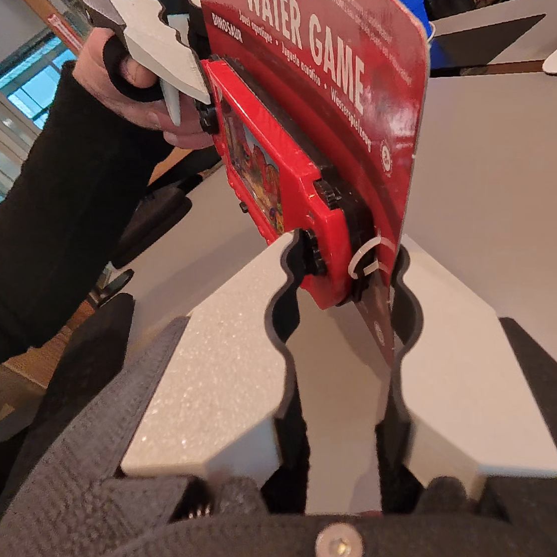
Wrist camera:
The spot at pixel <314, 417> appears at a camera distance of 9.1 inches.
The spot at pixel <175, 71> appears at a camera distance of 8.5 inches.
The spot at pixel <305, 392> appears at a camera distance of 9.9 inches.
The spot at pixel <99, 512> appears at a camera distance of 2.4 inches.
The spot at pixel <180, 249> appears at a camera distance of 25.7 inches.
